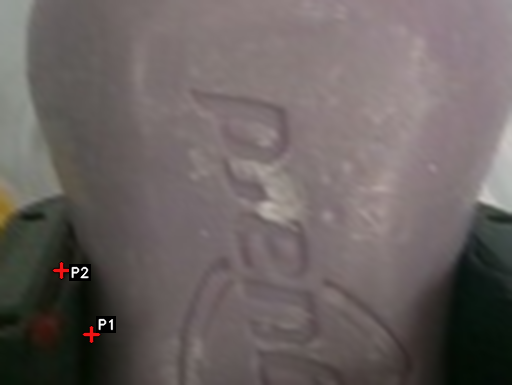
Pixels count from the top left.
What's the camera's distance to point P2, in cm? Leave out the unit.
8.3

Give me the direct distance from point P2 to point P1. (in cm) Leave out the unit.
0.8

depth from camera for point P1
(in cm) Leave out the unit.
8.4

